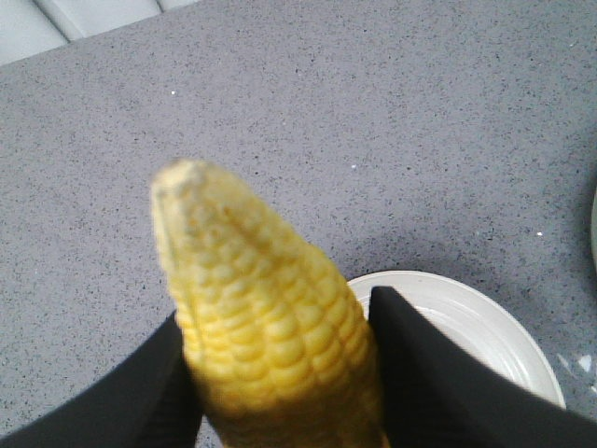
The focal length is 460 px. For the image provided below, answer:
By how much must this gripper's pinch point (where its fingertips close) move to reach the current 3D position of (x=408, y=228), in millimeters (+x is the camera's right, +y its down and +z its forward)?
(103, -9, 275)

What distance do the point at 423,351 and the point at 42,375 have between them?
0.421 meters

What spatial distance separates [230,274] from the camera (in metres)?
0.083

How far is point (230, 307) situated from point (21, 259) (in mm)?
455

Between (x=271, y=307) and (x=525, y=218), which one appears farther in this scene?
(x=525, y=218)

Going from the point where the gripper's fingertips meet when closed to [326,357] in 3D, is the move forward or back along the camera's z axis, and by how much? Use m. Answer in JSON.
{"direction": "back", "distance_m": 0.027}

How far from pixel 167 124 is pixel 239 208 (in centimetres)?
42.9

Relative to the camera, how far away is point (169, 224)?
80 millimetres

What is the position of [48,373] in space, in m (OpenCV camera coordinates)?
(-0.212, 0.150, 0.411)

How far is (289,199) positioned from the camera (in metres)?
0.428

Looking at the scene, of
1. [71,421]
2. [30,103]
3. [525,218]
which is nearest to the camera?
[71,421]

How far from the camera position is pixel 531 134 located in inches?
16.01

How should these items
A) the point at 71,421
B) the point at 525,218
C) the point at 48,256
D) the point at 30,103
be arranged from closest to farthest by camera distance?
the point at 71,421 → the point at 525,218 → the point at 48,256 → the point at 30,103

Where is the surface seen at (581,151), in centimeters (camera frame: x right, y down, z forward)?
(24.9, -4.4, 39.3)

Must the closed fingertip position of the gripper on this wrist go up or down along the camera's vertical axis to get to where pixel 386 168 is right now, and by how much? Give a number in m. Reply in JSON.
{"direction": "up", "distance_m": 0.063}

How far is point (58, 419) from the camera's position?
0.231ft

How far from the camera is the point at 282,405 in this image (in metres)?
0.090

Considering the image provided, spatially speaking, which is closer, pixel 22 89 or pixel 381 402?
pixel 381 402

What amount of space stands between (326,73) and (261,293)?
41.8cm

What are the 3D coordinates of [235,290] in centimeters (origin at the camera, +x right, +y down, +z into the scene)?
(-0.9, 1.6, 8.3)

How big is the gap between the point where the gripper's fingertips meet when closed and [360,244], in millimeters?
285

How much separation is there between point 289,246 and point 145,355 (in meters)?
0.035

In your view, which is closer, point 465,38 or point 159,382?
point 159,382

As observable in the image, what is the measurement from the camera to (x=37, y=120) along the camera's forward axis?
523mm

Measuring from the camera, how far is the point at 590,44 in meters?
0.429

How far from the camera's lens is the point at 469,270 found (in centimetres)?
37.3

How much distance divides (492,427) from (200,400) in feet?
0.135
